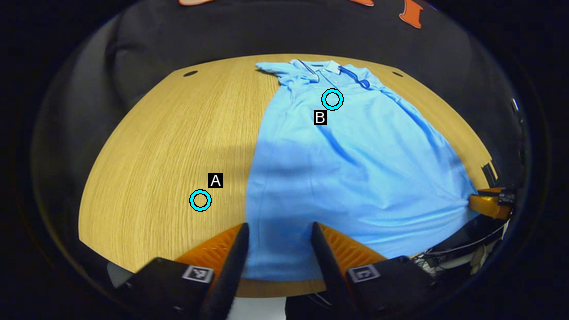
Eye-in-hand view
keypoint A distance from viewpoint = 0.162 m
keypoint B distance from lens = 0.290 m
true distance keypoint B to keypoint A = 0.291 m
